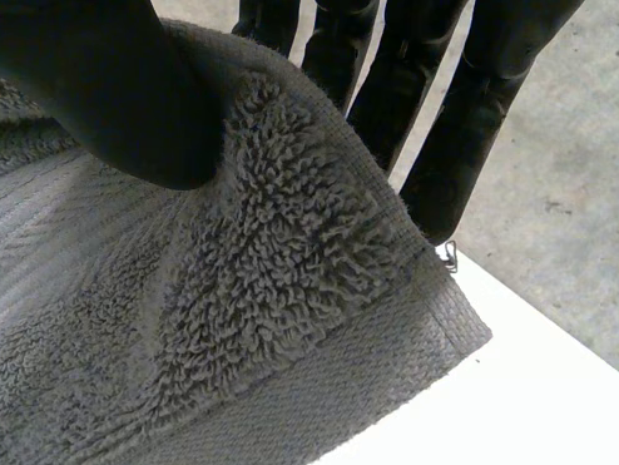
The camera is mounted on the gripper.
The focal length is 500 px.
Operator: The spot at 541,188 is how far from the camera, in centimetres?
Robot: In camera coordinates, the spot at 541,188 has a depth of 57.7 centimetres.
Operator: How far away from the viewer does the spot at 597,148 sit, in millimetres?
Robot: The spot at 597,148 is at a depth of 548 millimetres.
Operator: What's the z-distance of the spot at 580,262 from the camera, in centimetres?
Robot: In this image, the depth of the spot at 580,262 is roughly 58.1 centimetres.
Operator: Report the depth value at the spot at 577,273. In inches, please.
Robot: The spot at 577,273 sits 23.0 inches from the camera.
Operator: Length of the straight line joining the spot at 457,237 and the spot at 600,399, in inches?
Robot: The Euclidean distance from the spot at 457,237 to the spot at 600,399 measures 8.9 inches.
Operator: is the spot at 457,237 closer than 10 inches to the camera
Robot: No.
